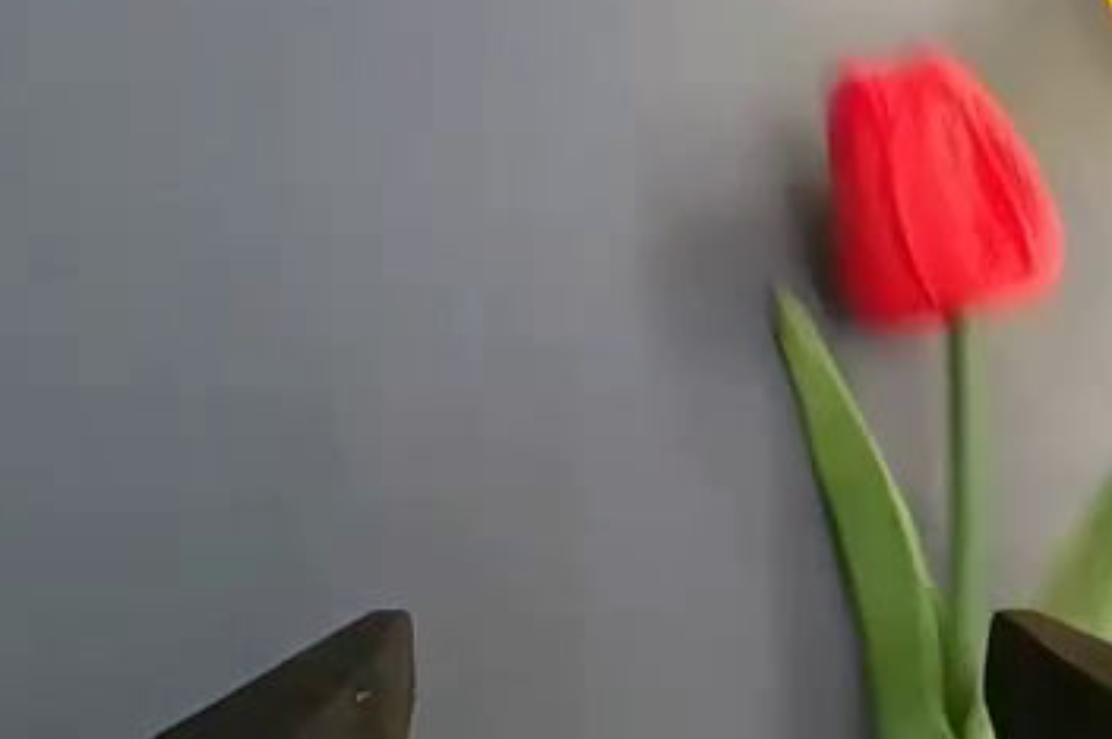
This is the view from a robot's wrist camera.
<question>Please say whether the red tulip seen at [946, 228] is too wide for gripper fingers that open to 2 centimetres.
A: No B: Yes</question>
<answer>B</answer>
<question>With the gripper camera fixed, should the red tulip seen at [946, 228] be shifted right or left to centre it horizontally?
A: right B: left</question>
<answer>B</answer>
